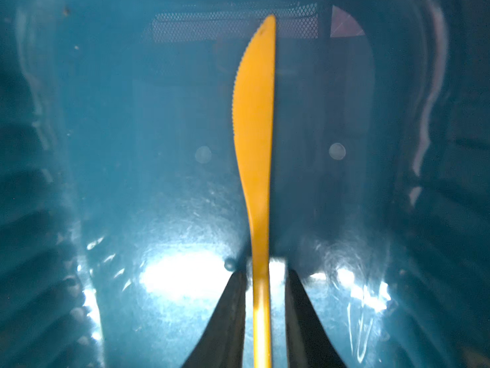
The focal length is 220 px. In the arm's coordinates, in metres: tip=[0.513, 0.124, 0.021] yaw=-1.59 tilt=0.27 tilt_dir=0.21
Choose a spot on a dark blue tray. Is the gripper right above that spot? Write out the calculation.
Dark blue tray: at (55, 142)
Spot straight below the gripper: (262, 287)
Error right in the image ~ -0.076 m
Error up in the image ~ 0.059 m
Image right, in the arm's axes = (cos(yaw), sin(yaw)) = (cos(-1.59), sin(-1.59)) = (-0.019, -1.000)
Image up, in the arm's axes = (-sin(yaw), cos(yaw)) = (1.000, -0.019)
Move = error right * image right + error up * image up = -0.076 * (-0.019, -1.000) + 0.059 * (1.000, -0.019) = (0.060, 0.075) m
Target = tip + move = (0.513, 0.124) + (0.060, 0.075) = (0.573, 0.199) m
Length of the move = sqrt(0.060**2 + 0.075**2) = 0.096 m
Lined up (within 0.02 m)? 0.096 >= 0.02, so no
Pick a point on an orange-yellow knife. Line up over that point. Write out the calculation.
Orange-yellow knife: at (254, 135)
Spot straight below the gripper: (262, 287)
Error right in the image ~ -0.002 m
Error up in the image ~ 0.061 m
Image right, in the arm's axes = (cos(yaw), sin(yaw)) = (cos(-1.59), sin(-1.59)) = (-0.019, -1.000)
Image up, in the arm's axes = (-sin(yaw), cos(yaw)) = (1.000, -0.019)
Move = error right * image right + error up * image up = -0.002 * (-0.019, -1.000) + 0.061 * (1.000, -0.019) = (0.061, 0.001) m
Target = tip + move = (0.513, 0.124) + (0.061, 0.001) = (0.574, 0.125) m
Length of the move = sqrt(0.061**2 + 0.001**2) = 0.061 m
Lined up before the move (within 0.02 m)? 0.061 >= 0.02, so no
